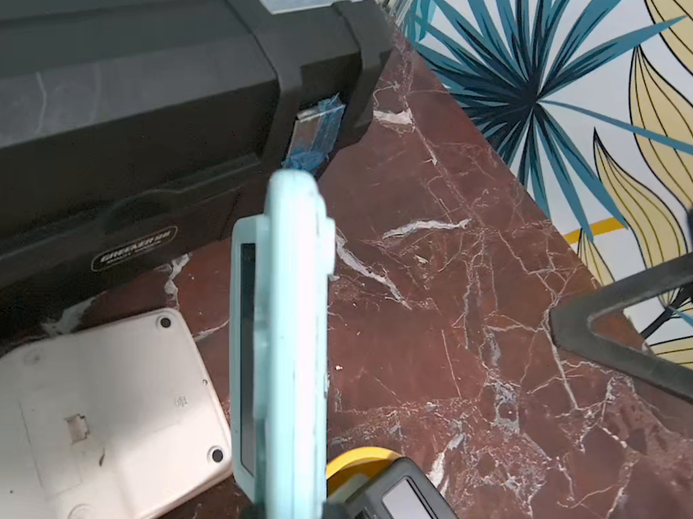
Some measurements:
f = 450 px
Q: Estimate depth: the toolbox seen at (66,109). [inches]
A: 6.9 inches
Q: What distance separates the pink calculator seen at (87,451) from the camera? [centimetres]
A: 23.6 centimetres
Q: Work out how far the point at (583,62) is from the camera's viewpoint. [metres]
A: 0.596 metres
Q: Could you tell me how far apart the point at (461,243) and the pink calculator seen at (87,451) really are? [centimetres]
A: 40.3 centimetres
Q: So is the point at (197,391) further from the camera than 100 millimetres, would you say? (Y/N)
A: Y
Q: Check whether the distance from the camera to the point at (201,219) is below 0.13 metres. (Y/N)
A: N
